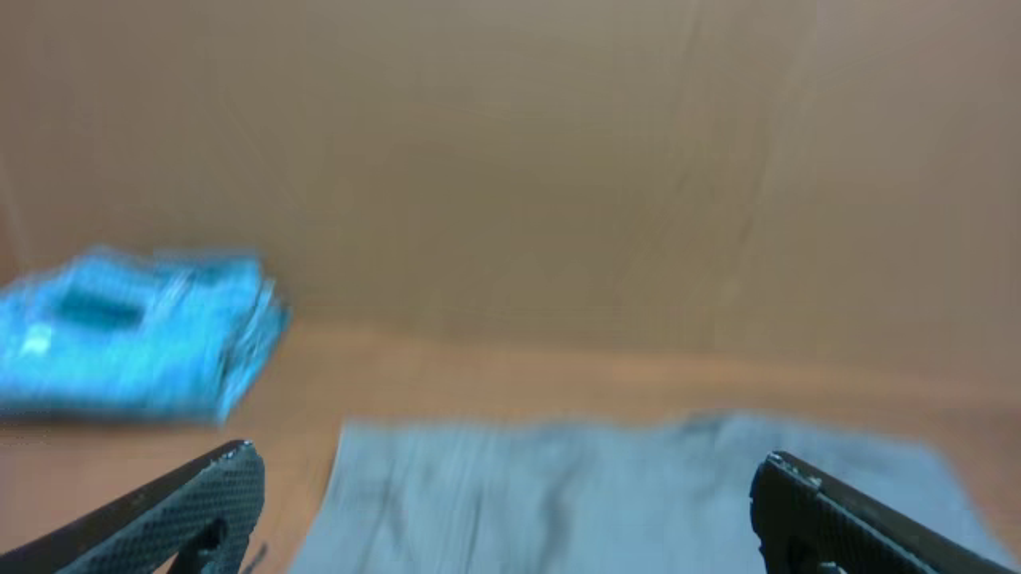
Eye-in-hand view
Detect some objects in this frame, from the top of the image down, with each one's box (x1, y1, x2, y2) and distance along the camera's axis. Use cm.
1. folded blue cloth: [0, 247, 289, 423]; 44.6 cm
2. light blue cloth: [290, 415, 1013, 574]; 35.6 cm

